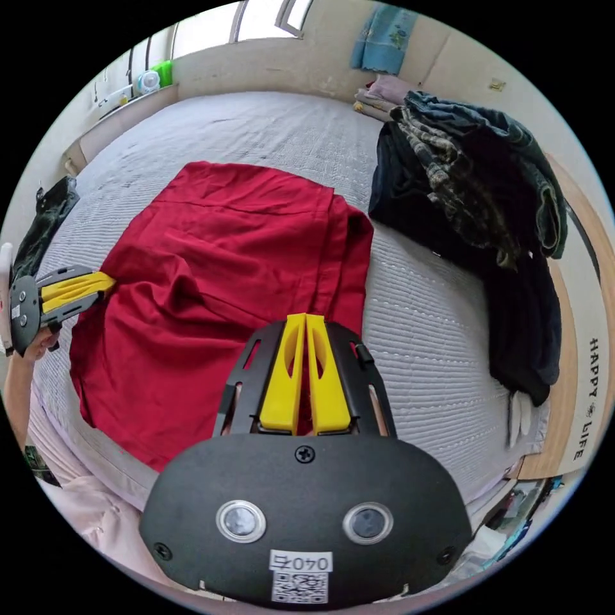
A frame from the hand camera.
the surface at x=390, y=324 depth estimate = 9 inches
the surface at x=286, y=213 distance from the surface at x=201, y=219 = 5 inches
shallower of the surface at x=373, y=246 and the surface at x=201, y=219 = The surface at x=201, y=219
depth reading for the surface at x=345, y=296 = 8 inches
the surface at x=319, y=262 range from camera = 9 inches
